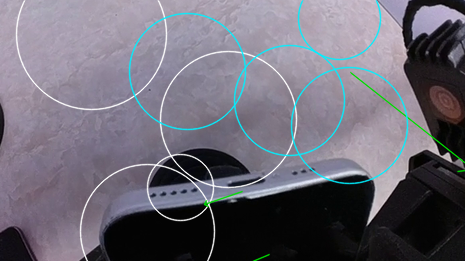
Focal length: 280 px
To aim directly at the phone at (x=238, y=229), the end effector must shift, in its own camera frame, up.
